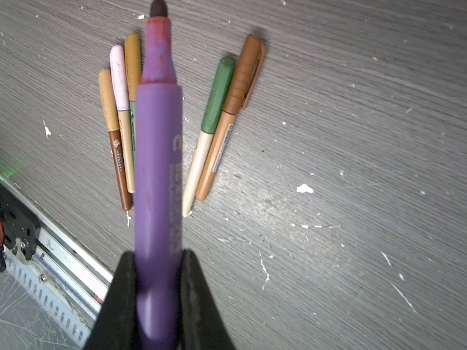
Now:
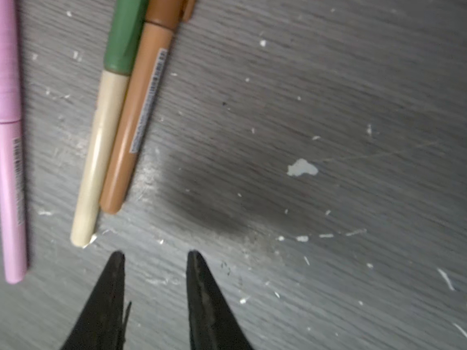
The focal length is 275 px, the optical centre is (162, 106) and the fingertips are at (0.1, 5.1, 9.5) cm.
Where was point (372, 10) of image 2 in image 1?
[341, 113]
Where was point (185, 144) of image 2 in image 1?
[241, 169]
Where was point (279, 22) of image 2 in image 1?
[292, 114]
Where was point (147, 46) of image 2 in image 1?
[223, 122]
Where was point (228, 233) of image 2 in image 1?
[263, 218]
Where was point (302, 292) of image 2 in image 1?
[304, 255]
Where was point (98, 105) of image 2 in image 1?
[198, 147]
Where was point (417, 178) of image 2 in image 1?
[368, 201]
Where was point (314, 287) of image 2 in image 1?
[311, 253]
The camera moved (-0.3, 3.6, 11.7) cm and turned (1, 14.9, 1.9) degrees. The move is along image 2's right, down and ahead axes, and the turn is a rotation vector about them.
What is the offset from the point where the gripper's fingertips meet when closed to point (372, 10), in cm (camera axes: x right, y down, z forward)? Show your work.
In image 1: (341, 113)
Lens distortion: small
Corrected for the turn = (341, 113) rotated by (-1, -14.9, -1.9) degrees = (252, 113)
Disparity in x = 252 - 372 = -120 px
Pixels from centre = 252 - 162 = 90 px
Depth = (focal length * move right - pixels from centre * move ahead) / disparity = (275 * (-0.3) - 90 * 11.7) / (-120) = (-82.5 - 1053) / (-120) = -1135.5 / (-120) = 9.5 cm
Right of the camera ~ 7.3 cm
Down from the camera ~ -3.1 cm
Offset = (right, down, depth) - fingertips = (7.3, -3.1, 9.5) - (0.1, 5.1, 9.5) = (7.2, -8.2, 0.0) cm
Between the fingers? no
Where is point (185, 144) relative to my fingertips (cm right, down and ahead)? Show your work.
In image 1: (241, 169)
Lens distortion: small, but non-square pixels can throw off triangulation
Estimated depth ~ 11.9 cm
Right of the camera = (x - centre x) * depth / focal length = (185 - 162) * 11.9 / 275 = 1.0 cm
Down from the camera = (y - centre y) * depth / focal length = (144 - 106) * 11.9 / 275 = 1.6 cm
Offset = (right, down, depth) - fingertips = (1.0, 1.6, 11.9) - (0.1, 5.1, 9.5) = (0.9, -3.5, 2.4) cm
Between the fingers? no
